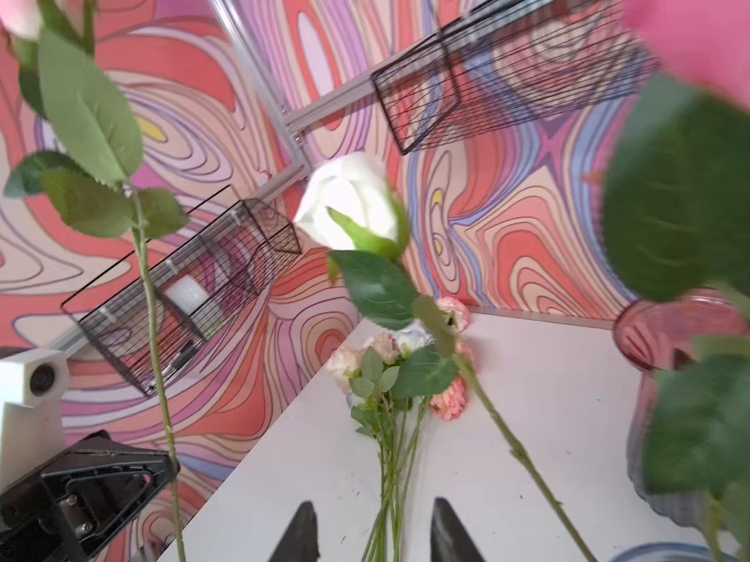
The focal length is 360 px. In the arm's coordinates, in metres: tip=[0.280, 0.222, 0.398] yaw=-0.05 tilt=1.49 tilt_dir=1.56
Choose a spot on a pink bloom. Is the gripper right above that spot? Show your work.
Pink bloom: pixel (727, 36)
Going straight down, the gripper lands: below the image
Error right in the image ~ 0.101 m
Error up in the image ~ 0.023 m
Image right, in the arm's axes = (cos(yaw), sin(yaw)) = (cos(-0.05), sin(-0.05)) = (0.999, -0.050)
Image up, in the arm's axes = (-sin(yaw), cos(yaw)) = (0.050, 0.999)
Move = error right * image right + error up * image up = 0.101 * (0.999, -0.050) + 0.023 * (0.050, 0.999) = (0.102, 0.018) m
Target = tip + move = (0.280, 0.222) + (0.102, 0.018) = (0.382, 0.240) m
Length of the move = sqrt(0.102**2 + 0.018**2) = 0.104 m
Lined up (within 0.02 m)? 0.104 >= 0.02, so no
